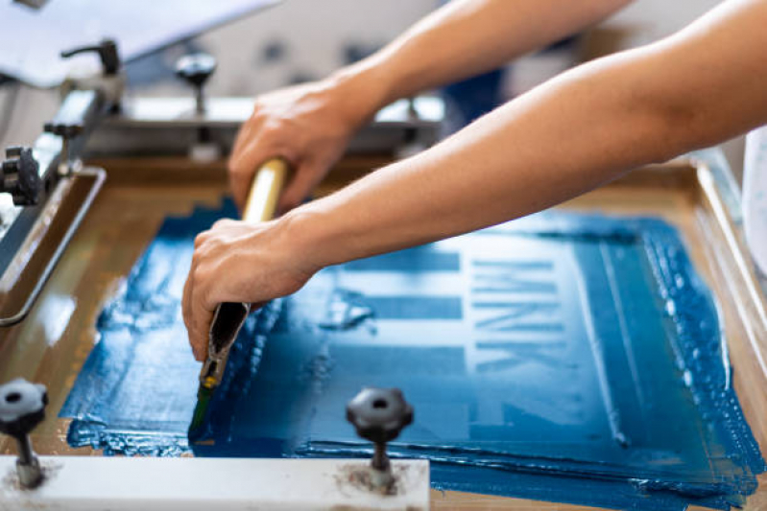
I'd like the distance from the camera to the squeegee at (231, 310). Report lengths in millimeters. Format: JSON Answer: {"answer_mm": 1126}
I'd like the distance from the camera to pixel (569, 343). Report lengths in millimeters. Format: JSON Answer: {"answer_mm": 1237}
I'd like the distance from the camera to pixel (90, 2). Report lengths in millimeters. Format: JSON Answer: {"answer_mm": 1602}
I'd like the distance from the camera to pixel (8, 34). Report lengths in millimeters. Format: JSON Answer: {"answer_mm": 1448}
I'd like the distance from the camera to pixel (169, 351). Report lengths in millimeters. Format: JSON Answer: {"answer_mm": 1209}
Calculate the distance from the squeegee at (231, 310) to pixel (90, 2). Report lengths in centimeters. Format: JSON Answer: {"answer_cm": 64.3}
